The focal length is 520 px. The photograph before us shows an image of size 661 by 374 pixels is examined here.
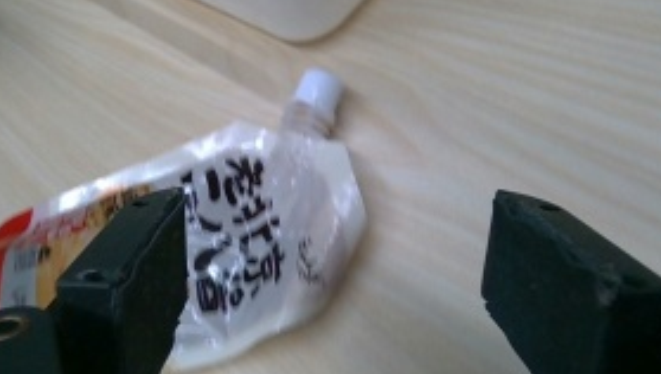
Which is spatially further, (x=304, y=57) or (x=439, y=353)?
(x=304, y=57)

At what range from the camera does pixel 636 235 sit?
0.162 m

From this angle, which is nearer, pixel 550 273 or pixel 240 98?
pixel 550 273

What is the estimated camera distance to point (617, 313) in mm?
69

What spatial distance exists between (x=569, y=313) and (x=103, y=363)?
0.066 meters

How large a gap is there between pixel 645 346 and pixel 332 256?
0.106m

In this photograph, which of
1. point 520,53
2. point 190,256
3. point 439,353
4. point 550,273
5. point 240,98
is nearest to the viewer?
point 550,273

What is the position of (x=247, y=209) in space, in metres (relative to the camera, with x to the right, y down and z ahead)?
(-0.031, 0.008, 0.191)

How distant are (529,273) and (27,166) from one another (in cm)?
24.5

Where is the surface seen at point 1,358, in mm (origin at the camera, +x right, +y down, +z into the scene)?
(-39, 20, 57)

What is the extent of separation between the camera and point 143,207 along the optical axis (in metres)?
0.091

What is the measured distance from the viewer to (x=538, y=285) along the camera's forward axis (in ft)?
0.281

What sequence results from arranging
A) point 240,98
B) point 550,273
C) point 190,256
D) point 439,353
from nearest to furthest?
point 550,273 → point 439,353 → point 190,256 → point 240,98

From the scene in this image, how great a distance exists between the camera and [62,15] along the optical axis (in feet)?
0.998

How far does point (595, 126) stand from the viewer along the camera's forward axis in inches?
7.19

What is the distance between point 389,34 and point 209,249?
4.75 inches

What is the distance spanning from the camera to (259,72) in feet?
0.774

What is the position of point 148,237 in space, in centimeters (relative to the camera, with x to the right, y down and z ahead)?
(-2.9, 0.8, 8.0)

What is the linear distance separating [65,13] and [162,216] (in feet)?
0.917

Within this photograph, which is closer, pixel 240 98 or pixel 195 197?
pixel 195 197

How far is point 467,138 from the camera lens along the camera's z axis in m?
0.192

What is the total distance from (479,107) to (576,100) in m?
0.032

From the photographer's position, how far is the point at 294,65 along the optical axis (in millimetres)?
232
